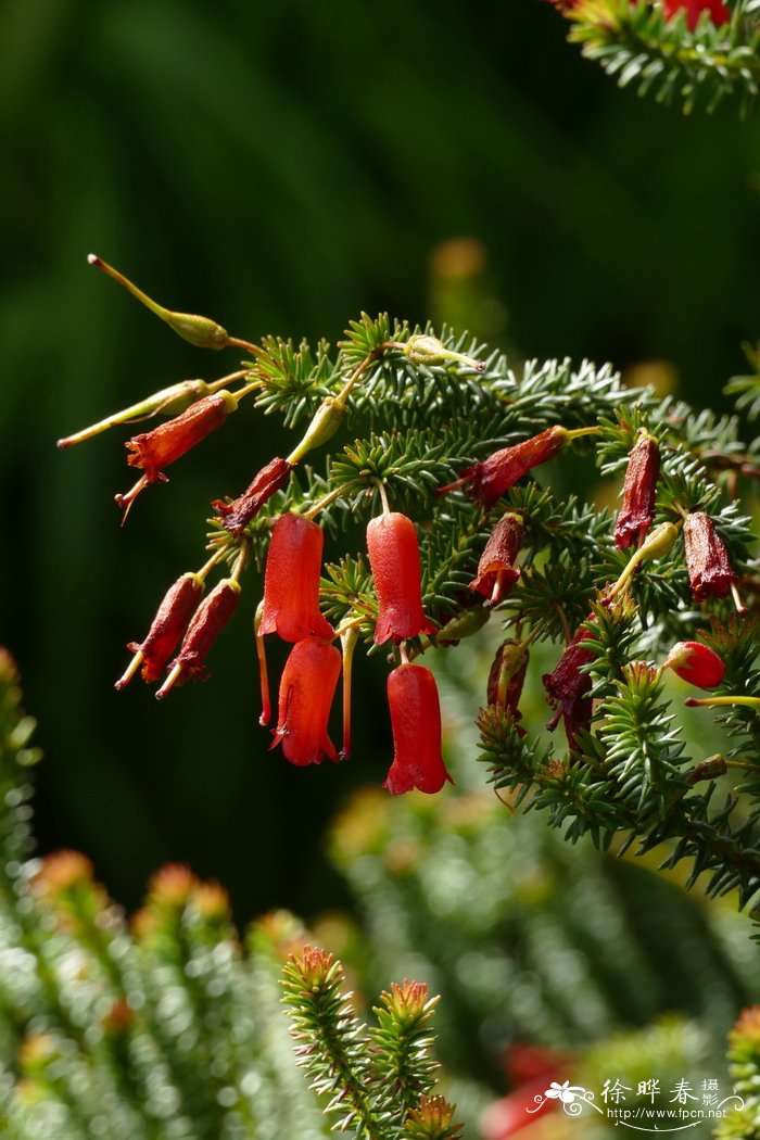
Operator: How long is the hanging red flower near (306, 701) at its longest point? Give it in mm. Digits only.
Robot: 16
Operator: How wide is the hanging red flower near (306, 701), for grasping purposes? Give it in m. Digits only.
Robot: 0.007
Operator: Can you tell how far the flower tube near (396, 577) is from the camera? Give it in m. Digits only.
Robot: 0.242
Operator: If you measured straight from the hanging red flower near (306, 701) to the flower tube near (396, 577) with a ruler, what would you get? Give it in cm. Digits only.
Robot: 2.0
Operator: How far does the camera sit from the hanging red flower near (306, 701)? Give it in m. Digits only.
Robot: 0.248
